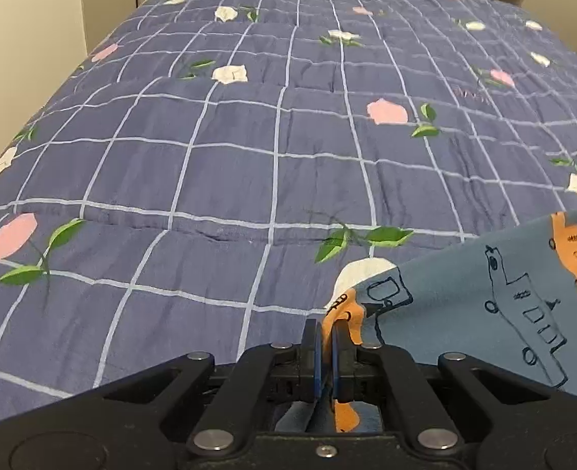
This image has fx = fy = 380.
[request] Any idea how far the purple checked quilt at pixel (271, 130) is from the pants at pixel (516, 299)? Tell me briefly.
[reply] Best guess: 22.9 cm.
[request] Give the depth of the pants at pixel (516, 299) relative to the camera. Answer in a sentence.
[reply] The depth is 20.8 cm.
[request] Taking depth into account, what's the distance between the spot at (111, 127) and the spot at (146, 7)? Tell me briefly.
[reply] 44.9 cm
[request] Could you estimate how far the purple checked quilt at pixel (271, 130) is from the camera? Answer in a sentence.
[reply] The depth is 31.5 cm.
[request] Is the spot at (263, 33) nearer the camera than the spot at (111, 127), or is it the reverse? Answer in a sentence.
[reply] The spot at (111, 127) sits closer.
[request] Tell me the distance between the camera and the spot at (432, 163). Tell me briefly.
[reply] Looks like 30.5 cm.
